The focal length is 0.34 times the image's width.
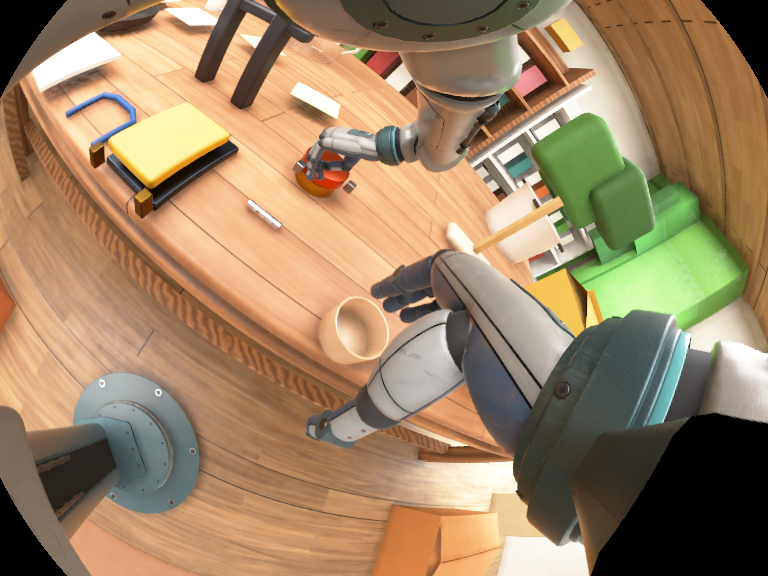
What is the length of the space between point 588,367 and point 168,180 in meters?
0.486

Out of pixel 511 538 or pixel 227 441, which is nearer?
pixel 227 441

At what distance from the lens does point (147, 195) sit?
222 mm

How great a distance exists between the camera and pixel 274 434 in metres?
0.905

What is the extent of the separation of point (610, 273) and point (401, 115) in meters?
2.580

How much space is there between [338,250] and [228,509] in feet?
3.556

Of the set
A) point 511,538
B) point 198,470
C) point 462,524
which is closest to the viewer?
point 198,470

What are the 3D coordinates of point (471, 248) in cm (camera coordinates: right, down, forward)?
(30.9, -14.0, 87.0)

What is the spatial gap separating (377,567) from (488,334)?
162.0cm

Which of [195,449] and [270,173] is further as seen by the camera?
[195,449]

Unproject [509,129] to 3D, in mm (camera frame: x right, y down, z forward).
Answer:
(1100, -1390, 1780)

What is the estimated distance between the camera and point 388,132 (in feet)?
1.058

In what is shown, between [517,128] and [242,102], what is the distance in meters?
2.281

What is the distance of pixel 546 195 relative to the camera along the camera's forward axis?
2.301 metres

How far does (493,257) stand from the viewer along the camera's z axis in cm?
114.1

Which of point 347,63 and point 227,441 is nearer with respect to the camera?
point 227,441

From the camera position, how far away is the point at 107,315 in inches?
23.23

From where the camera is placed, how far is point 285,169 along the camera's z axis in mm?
484

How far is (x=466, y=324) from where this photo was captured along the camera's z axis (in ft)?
0.261

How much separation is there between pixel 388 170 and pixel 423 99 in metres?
0.653

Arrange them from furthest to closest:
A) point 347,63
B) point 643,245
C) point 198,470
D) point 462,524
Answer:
point 643,245 → point 347,63 → point 462,524 → point 198,470

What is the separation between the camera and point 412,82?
2.050 m

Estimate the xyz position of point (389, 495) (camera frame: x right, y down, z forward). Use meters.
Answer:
(0.030, 1.132, 1.091)
